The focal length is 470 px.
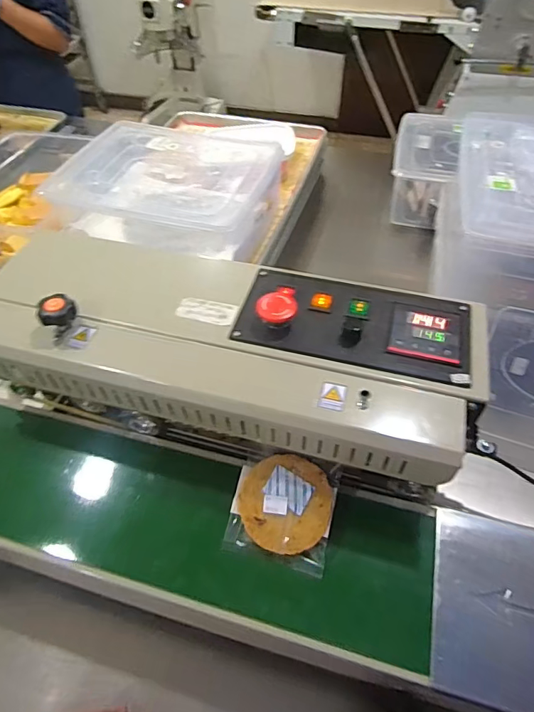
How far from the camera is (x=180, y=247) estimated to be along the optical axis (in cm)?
84.2

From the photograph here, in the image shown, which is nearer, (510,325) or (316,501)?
(316,501)

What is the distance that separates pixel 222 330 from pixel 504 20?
5.805 ft

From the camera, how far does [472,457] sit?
2.249 feet

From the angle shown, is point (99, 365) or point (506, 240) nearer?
point (99, 365)

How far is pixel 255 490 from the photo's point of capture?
1.514 feet

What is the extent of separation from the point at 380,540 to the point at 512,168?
1.866ft

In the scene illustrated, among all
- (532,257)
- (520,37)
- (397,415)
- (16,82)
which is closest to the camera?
(397,415)

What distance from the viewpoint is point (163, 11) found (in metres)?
2.047

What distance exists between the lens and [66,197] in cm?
79.6

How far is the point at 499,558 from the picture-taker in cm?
44.7

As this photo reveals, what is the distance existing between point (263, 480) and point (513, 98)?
1877 mm

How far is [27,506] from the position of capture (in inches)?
22.31

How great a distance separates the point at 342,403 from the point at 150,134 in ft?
2.467

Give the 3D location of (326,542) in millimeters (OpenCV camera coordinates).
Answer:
(56, 176, 446)

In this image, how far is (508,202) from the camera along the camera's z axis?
0.651 meters

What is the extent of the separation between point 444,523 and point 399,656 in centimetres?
13.0

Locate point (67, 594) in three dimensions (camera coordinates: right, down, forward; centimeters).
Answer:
(-24.1, 28.8, 56.8)

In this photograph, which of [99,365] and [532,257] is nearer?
[99,365]

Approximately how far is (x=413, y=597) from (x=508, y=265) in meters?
0.423

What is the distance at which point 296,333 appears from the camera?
0.473m

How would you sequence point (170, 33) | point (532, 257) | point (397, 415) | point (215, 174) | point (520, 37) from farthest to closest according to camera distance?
point (170, 33) → point (520, 37) → point (215, 174) → point (532, 257) → point (397, 415)

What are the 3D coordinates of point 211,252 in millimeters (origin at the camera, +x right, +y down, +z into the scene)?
(-99, -186, 833)
